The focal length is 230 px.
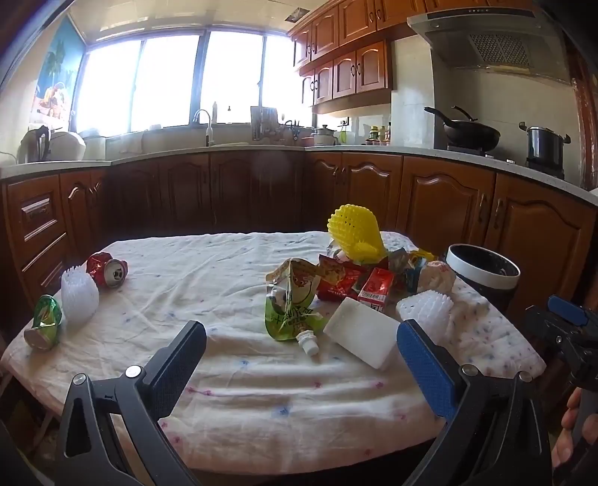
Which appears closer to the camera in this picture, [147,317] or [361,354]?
[361,354]

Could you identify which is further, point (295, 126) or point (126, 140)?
point (295, 126)

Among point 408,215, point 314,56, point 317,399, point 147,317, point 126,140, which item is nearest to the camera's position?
point 317,399

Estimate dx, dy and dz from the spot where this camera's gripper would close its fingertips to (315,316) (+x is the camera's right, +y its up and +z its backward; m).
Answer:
(0.018, -0.049, -0.179)

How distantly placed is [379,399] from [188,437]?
0.194 meters

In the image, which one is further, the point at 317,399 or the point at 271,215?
the point at 271,215

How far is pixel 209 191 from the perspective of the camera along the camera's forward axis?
58.69 inches

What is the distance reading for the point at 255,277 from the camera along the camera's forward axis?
445 mm

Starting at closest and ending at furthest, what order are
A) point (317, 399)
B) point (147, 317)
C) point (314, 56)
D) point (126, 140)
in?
point (317, 399)
point (147, 317)
point (126, 140)
point (314, 56)

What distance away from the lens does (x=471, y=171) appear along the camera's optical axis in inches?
29.98

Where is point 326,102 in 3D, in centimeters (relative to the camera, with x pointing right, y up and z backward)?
(22.3, 141.8, -186.2)

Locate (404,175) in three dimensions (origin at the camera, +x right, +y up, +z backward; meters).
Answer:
(0.529, 0.407, -1.081)

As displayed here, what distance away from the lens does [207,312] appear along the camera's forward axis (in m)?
0.331

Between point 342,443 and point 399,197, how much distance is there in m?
1.193

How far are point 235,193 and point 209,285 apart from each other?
1317mm

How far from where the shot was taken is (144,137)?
1456 mm

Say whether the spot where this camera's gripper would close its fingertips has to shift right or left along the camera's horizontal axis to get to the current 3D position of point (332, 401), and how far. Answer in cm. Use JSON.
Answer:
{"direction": "right", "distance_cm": 3.0}

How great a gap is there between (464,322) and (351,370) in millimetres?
228

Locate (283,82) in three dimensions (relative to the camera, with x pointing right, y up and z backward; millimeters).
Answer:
(-210, 1824, -2000)

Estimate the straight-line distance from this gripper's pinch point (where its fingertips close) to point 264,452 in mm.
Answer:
140

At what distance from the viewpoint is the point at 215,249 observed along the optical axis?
57.0cm

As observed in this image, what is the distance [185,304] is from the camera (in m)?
0.345

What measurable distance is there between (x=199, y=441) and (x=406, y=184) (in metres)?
1.246

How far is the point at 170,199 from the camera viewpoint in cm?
136.5

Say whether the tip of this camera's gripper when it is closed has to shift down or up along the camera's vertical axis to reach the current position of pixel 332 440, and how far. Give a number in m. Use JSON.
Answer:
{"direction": "down", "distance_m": 0.132}

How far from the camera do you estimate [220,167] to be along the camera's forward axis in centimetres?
147.1

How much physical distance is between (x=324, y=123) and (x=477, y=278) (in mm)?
2405
